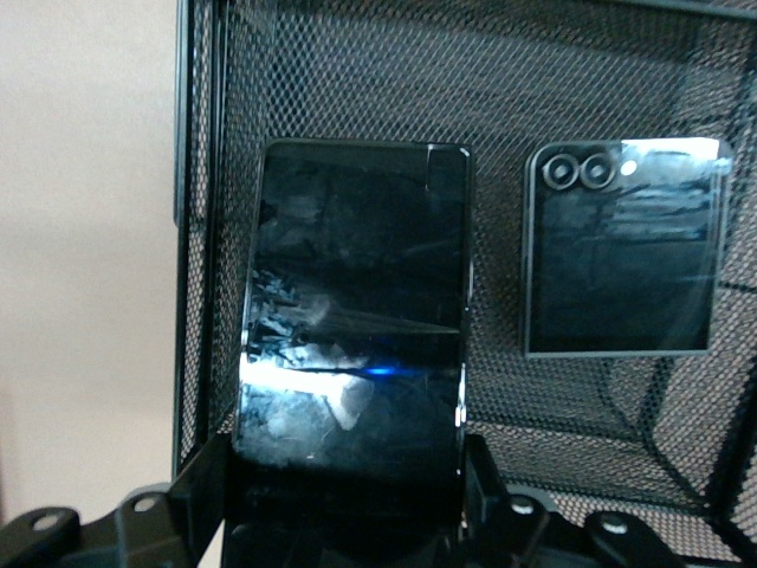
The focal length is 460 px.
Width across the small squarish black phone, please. Approx. 7.3 centimetres
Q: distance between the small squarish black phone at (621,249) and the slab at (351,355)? Approx. 10.9 centimetres
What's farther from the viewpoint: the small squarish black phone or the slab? The small squarish black phone
